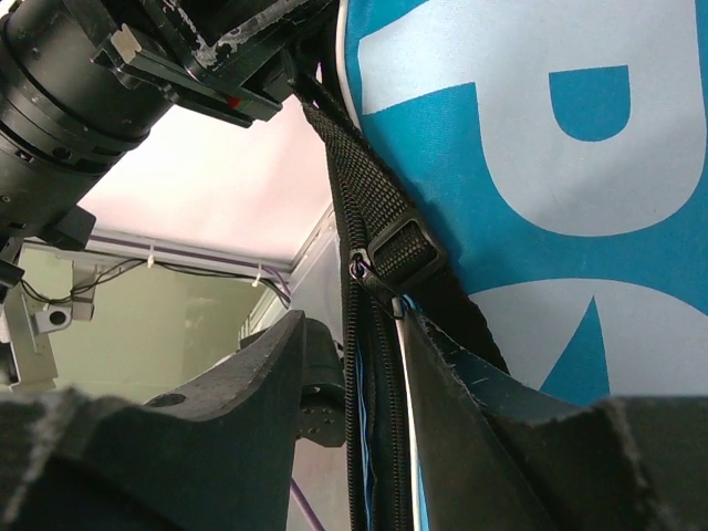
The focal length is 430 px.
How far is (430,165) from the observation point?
0.467 feet

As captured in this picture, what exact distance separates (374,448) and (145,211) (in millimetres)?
544

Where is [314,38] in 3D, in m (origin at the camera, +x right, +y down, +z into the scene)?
(-0.015, -0.078, 0.146)

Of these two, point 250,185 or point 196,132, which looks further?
point 250,185

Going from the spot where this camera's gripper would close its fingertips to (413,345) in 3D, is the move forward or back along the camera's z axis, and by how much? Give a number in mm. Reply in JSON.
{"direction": "back", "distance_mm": 21}

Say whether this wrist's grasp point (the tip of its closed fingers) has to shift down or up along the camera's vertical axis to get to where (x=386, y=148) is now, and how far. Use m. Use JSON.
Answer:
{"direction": "up", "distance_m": 0.057}

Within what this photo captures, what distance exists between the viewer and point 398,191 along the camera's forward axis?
0.14 meters

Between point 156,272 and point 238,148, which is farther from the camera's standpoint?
point 156,272

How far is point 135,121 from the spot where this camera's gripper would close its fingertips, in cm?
11.8

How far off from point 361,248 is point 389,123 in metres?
0.04

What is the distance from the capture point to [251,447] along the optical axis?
0.08 meters

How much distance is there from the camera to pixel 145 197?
1.861 feet

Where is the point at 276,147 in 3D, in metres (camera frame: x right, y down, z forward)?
(-0.102, -0.149, 0.532)

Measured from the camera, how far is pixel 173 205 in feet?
1.92

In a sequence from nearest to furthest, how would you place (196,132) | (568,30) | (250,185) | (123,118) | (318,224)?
(568,30) → (123,118) → (196,132) → (250,185) → (318,224)

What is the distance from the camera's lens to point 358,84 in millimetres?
142

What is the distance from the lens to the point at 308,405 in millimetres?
298

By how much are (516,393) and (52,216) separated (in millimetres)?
207

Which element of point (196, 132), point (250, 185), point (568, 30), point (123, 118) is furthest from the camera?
point (250, 185)

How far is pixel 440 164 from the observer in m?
0.14

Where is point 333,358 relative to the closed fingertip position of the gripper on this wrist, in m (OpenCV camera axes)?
(-0.018, 0.051, 0.176)

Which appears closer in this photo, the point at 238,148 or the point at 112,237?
the point at 238,148

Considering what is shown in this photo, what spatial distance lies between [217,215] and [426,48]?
52.3cm

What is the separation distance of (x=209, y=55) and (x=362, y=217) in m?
0.07

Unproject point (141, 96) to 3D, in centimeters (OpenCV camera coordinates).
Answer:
(-8.3, -6.5, 16.2)

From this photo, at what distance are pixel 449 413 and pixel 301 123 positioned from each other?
0.48m

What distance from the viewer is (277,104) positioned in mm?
180
